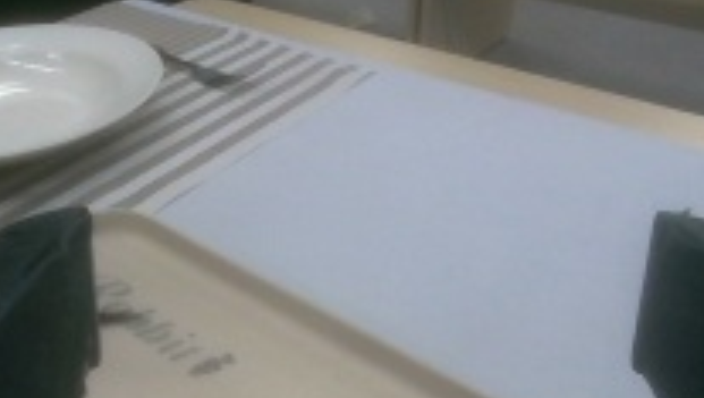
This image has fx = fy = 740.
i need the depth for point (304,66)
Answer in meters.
It's about 0.585 m away.
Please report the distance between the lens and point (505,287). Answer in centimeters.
I'd say 36.9 cm.
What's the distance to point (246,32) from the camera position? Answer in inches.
Close to 25.2 in.
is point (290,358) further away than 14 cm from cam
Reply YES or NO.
YES.
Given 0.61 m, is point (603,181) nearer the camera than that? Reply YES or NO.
YES.
